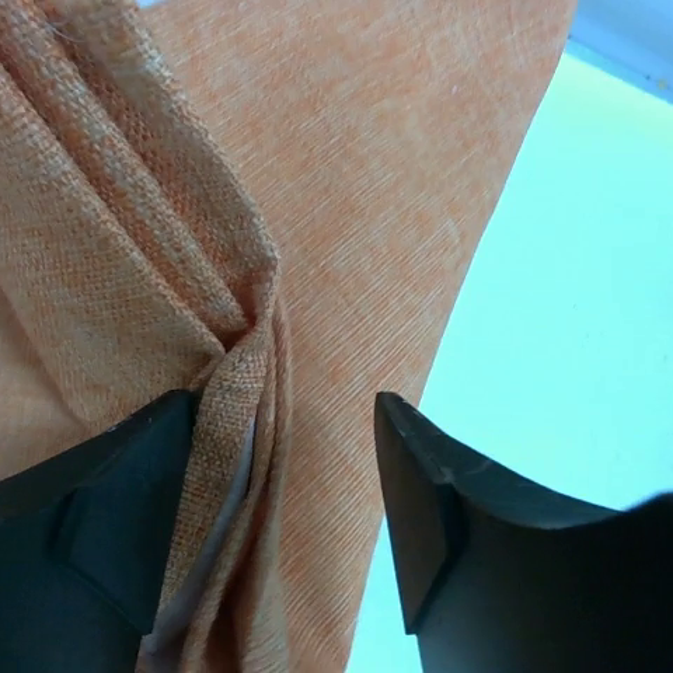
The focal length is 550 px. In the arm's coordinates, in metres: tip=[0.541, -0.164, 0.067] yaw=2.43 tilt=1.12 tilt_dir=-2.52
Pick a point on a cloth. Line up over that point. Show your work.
Cloth: pixel (351, 211)
Going straight down, the gripper lands at: (271, 407)
Error right in the image ≈ 0.040 m
Error up in the image ≈ 0.075 m
Image right, in the arm's axes = (cos(yaw), sin(yaw)) = (cos(2.43), sin(2.43)) = (-0.757, 0.653)
Image up, in the arm's axes = (-sin(yaw), cos(yaw)) = (-0.653, -0.757)
Move = error right · image right + error up · image up = 0.040 · (-0.757, 0.653) + 0.075 · (-0.653, -0.757) = (-0.079, -0.031) m
New position = tip + move = (0.541, -0.164) + (-0.079, -0.031) = (0.462, -0.195) m
Distance to move = √((-0.079)² + (-0.031)²) = 0.085 m
Already lined up (within 0.02 m)? 0.085 ≥ 0.02, so no
